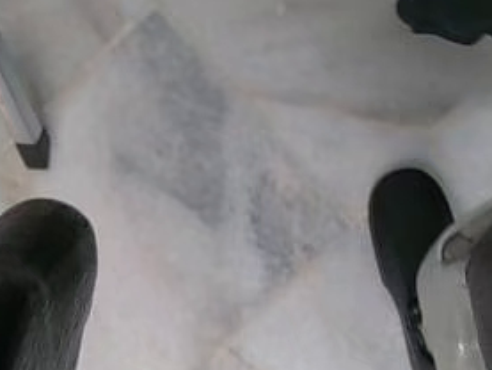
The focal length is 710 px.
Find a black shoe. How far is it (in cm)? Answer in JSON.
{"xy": [409, 210], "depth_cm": 57.4}
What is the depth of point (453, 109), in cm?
58.1
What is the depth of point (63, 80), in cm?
62.8
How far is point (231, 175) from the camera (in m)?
0.613
